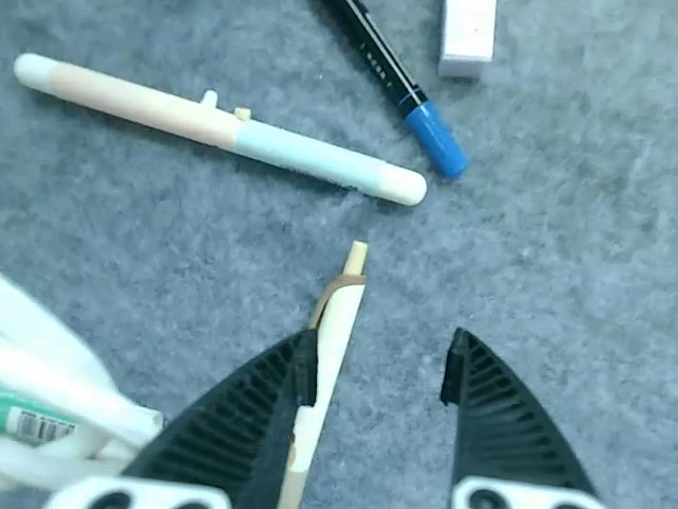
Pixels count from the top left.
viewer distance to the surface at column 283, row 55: 16 centimeters
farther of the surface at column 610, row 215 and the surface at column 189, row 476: the surface at column 610, row 215
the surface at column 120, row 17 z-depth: 16 centimeters
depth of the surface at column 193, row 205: 16 centimeters
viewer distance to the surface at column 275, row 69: 16 centimeters
